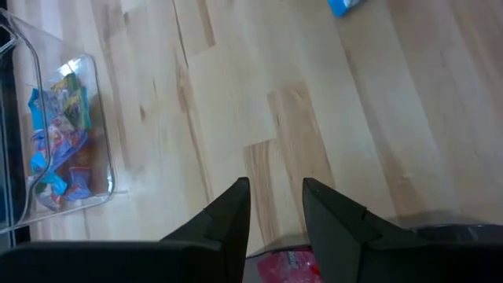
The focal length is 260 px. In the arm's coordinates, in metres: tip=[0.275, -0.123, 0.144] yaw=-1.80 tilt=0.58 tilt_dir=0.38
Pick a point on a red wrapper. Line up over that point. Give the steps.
Red wrapper: pixel (284, 266)
Going straight down, the gripper lands at: (318, 180)
Offset right in the picture ≈ -0.025 m
Offset up in the picture ≈ -0.070 m
Picture right, in the arm's axes = (cos(yaw), sin(yaw)) = (cos(-1.80), sin(-1.80)) = (-0.227, -0.974)
Picture up, in the arm's axes = (-sin(yaw), cos(yaw)) = (0.974, -0.227)
Move = offset right × picture right + offset up × picture up = -0.025 × (-0.227, -0.974) + (-0.070) × (0.974, -0.227) = (-0.063, 0.040) m
New position = tip + move = (0.275, -0.123) + (-0.063, 0.040) = (0.212, -0.083) m
Length of the move = √((-0.063)² + 0.040²) = 0.075 m
Lined up before the move (within 0.02 m)? 0.075 ≥ 0.02, so no
